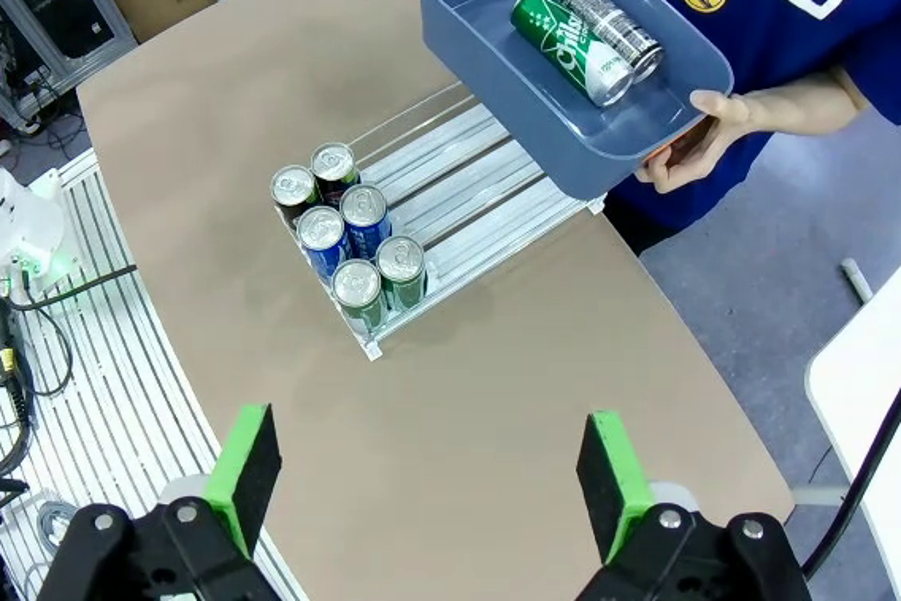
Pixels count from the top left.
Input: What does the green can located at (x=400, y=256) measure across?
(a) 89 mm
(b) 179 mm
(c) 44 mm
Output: c
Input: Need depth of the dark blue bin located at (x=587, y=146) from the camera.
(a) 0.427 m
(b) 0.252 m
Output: a
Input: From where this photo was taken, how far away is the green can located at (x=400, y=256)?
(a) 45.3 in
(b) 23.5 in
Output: b
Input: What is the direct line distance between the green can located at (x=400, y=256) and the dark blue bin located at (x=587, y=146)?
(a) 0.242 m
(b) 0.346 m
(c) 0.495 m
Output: a
